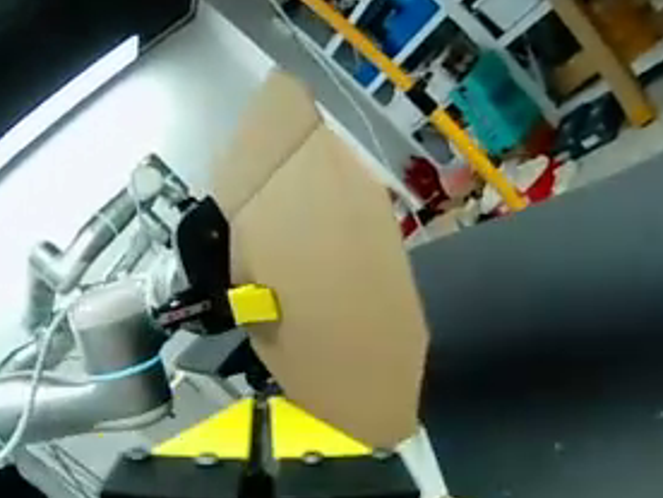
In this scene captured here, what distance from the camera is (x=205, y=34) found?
11.900 ft

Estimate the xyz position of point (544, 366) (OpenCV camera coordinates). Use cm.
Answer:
(16.2, 9.0, 35.1)

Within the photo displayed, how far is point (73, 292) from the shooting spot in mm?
1281

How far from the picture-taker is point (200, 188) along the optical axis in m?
3.36

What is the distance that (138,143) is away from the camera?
10.697 feet

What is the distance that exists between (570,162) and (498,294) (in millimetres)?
2275

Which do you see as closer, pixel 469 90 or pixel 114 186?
pixel 469 90

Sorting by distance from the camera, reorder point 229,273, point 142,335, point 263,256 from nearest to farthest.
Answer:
point 263,256 → point 229,273 → point 142,335

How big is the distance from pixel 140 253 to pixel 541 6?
93.54 inches

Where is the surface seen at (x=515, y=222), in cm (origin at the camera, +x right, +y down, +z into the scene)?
(23.2, -3.0, 60.4)

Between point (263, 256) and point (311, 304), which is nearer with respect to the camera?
point (311, 304)

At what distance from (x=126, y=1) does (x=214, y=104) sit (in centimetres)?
111.2

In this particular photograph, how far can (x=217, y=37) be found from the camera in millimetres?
3663

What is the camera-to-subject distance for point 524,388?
349mm

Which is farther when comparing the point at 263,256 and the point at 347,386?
the point at 263,256

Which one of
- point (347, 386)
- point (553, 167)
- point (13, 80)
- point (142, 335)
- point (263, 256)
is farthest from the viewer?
point (13, 80)

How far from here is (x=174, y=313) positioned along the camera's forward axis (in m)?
0.43

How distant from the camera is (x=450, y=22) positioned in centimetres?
282.1

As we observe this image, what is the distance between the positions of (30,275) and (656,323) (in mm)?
1479

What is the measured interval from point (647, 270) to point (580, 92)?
8.861 feet

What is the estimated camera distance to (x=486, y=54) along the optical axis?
2.62 m

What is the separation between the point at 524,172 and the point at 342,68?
1702mm

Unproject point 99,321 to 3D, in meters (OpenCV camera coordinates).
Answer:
(-0.250, 0.083, 0.505)
